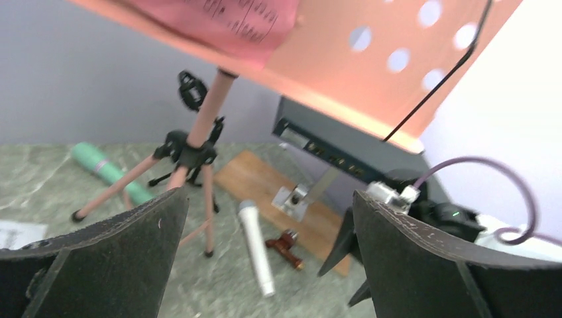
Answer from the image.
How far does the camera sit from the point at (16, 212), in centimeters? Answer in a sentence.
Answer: Looking through the camera, the point at (16, 212) is about 46.5cm away.
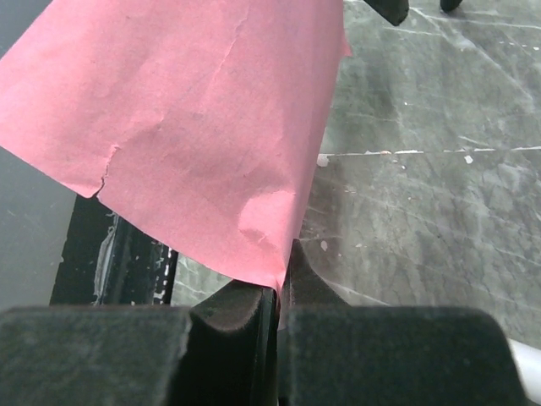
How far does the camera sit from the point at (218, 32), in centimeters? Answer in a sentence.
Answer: Looking through the camera, the point at (218, 32) is about 8.9cm away.
